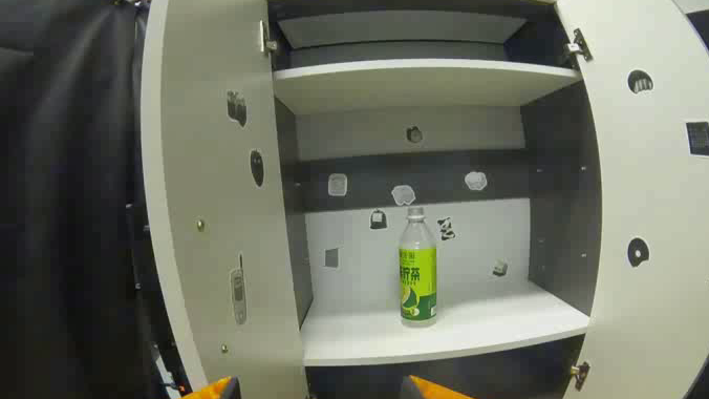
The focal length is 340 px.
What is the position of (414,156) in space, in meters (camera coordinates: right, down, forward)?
(0.125, -0.100, 0.679)

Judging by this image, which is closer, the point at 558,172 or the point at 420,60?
the point at 420,60

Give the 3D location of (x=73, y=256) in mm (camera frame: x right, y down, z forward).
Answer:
(-528, 106, 463)

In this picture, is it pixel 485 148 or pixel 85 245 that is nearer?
pixel 85 245

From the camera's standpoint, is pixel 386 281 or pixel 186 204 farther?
pixel 386 281

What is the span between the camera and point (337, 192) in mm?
675

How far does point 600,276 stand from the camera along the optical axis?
386 mm

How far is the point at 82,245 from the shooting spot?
0.49 metres

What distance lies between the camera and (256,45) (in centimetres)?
35.0

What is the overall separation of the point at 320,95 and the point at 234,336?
1.476 ft

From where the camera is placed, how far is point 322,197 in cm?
67.4

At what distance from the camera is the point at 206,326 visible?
0.17 m

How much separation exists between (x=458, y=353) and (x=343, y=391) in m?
0.29

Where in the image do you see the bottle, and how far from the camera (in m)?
(417, 268), 0.498 m

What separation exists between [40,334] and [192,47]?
58.0 cm

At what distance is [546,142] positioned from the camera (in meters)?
0.57

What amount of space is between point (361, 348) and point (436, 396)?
0.35 meters

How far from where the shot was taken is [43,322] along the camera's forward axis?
0.35 metres
